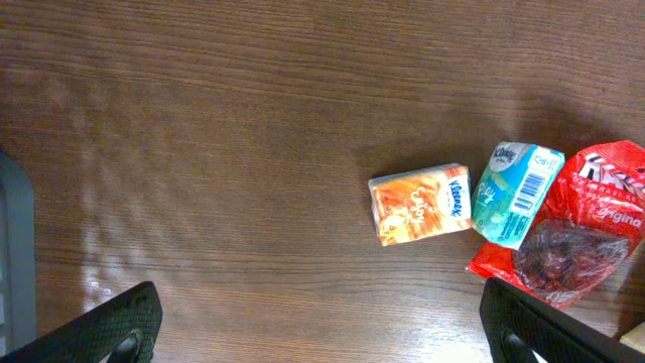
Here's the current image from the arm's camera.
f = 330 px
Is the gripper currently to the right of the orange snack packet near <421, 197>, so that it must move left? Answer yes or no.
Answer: no
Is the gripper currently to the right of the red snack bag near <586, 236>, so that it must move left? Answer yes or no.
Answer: no
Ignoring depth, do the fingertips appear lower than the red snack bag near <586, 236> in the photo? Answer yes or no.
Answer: yes
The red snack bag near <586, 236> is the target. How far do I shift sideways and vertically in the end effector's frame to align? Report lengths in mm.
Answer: right by 205 millimetres, down by 77 millimetres
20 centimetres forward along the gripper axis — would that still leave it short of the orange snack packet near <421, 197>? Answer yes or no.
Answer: no
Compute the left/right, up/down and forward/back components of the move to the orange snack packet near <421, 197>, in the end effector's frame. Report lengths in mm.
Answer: right by 77 millimetres, down by 51 millimetres, forward by 154 millimetres
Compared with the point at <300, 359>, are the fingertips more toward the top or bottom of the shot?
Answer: top
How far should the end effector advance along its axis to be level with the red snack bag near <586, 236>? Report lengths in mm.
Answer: 138 millimetres
